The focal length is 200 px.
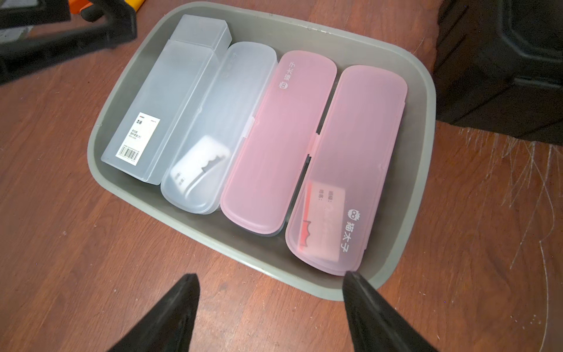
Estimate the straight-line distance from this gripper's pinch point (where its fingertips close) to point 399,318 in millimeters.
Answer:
50

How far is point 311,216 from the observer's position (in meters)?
0.198

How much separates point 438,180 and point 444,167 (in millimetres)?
18

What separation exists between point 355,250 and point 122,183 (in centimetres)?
26.1

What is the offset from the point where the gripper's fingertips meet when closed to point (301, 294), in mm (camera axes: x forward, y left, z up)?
(130, -29, -76)

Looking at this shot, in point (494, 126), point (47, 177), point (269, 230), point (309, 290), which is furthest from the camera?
point (47, 177)

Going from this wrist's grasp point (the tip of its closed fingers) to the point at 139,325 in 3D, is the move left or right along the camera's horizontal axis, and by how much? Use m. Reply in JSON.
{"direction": "left", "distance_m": 0.045}

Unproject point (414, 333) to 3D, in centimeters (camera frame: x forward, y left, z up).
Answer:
(6.6, -4.6, -4.9)

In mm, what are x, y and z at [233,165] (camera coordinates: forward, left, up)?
(233, 50, 10)

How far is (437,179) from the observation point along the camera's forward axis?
0.242m

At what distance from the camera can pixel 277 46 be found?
0.265 meters

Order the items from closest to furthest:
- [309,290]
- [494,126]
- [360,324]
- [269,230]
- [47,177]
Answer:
[360,324]
[309,290]
[269,230]
[494,126]
[47,177]

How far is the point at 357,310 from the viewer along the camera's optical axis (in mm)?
87

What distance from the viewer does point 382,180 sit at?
0.645ft

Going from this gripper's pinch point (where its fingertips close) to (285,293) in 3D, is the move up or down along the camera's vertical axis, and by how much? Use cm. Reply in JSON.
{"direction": "down", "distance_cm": 7.6}

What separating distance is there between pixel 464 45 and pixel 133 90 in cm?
39.4

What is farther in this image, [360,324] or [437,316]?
[437,316]

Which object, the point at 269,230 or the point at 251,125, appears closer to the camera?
the point at 269,230

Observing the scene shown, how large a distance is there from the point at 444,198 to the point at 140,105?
38.5cm

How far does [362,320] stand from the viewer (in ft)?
0.271

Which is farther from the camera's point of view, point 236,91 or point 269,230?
point 236,91

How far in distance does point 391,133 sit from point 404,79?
61 millimetres

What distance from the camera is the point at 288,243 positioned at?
19.6 centimetres

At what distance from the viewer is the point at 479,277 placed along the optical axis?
0.705 feet

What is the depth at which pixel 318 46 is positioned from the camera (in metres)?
0.243

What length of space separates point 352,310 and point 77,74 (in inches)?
19.50

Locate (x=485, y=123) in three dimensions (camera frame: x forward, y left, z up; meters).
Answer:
(0.231, -0.247, 0.056)
